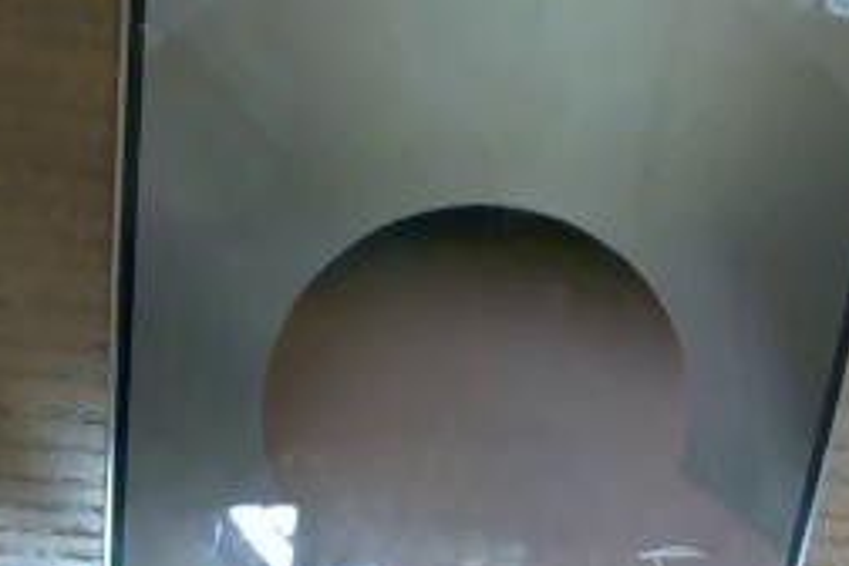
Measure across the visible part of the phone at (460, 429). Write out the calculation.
True span ~ 8.1 cm
Endpoints: (114, 414), (825, 445)
Span in pixels = sqrt((825 - 114)**2 + (445 - 414)**2) = 712 px
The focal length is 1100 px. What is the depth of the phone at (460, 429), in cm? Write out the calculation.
Distance from the camera = focal length * true span / span in pixels = 1100 * 8.1 / 712 = 12.5 cm
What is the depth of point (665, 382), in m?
0.12
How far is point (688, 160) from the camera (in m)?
0.12
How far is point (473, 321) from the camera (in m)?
0.12
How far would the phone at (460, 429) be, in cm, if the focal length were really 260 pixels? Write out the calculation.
Distance from the camera = focal length * true span / span in pixels = 260 * 8.1 / 712 = 3.0 cm
